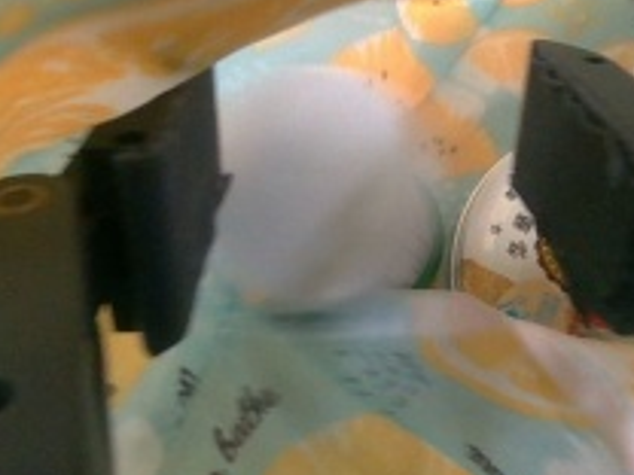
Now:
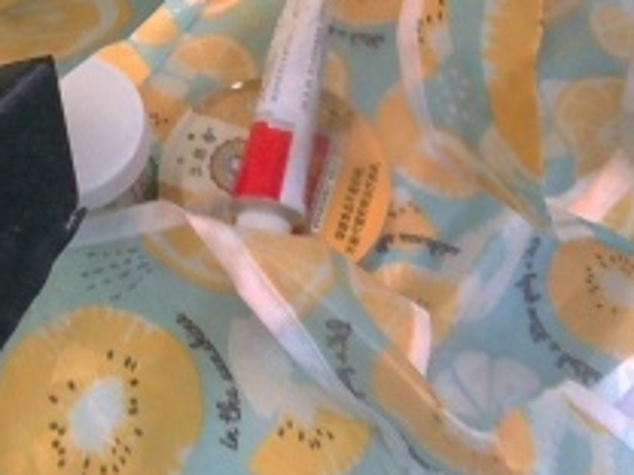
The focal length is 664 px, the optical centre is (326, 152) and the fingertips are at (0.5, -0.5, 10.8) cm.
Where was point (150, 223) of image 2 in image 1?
[435, 323]
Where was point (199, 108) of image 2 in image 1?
[514, 149]
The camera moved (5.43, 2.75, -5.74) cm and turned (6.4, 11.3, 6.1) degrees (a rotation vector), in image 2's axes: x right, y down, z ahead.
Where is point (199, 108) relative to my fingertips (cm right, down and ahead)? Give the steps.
In image 1: (514, 149)
Lens distortion: small
Corrected for the turn = (514, 149) rotated by (-6.4, -11.3, -6.1) degrees = (382, 210)
Shift in x = 382 - 199 = 183 px
Pixels from centre = 382 - 326 = 56 px
Depth = (focal length * move right - pixels from centre * move ahead) / shift = (664 * 5.43 - 56 * (-5.74)) / 183 = (3605.52 - (-321.44)) / 183 = 3926.96 / 183 = 21.5 cm
Right of the camera = (x - centre x) * depth / focal length = (199 - 326) * 21.5 / 664 = -4.1 cm
Down from the camera = (y - centre y) * depth / focal length = (108 - 152) * 21.5 / 664 = -1.4 cm
From the fingertips = (right, down, depth) - fingertips = (-4.1, -1.4, 21.5) - (0.5, -0.5, 10.8) = (-4.6, -0.9, 10.7) cm
If I closed now, would that point be between the fingertips? no
